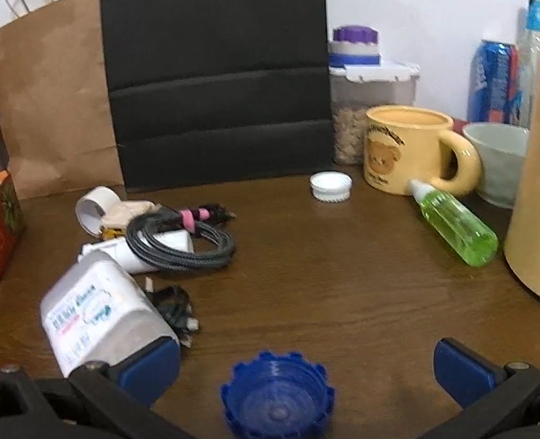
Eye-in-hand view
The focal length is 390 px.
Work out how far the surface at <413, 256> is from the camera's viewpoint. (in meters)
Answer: I'd say 0.297 meters.
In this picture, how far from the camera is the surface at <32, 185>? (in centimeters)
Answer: Maybe 49.5 centimeters.
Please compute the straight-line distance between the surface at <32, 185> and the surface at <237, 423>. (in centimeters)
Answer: It's about 49.5 centimeters.
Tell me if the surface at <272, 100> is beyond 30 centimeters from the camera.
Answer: Yes.
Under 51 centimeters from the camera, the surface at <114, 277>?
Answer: Yes.
